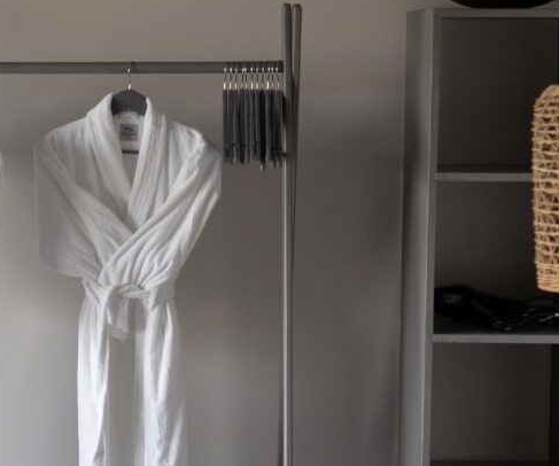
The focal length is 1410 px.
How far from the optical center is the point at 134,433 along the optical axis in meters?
3.74

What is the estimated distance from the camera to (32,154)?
3842 millimetres

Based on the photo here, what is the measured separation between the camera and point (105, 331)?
3642 mm

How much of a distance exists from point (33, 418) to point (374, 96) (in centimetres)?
134

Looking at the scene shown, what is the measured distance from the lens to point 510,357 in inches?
162

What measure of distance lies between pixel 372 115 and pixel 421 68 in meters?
0.31

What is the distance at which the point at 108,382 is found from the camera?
3.65 meters

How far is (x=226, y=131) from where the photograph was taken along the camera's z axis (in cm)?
359

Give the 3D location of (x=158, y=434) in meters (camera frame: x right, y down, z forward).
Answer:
(-0.31, 0.52, 3.63)

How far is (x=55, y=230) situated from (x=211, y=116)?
0.62m

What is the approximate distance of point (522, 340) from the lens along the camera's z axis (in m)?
3.69

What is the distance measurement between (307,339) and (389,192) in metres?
0.48

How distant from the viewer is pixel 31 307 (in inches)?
157

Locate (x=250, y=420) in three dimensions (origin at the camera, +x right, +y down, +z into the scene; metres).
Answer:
(-0.08, 0.54, 4.06)

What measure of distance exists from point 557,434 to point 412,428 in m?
0.51

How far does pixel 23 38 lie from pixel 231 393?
1.17 metres

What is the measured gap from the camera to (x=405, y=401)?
154 inches

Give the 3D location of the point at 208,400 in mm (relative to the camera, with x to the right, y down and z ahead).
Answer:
(-204, 480, 4050)
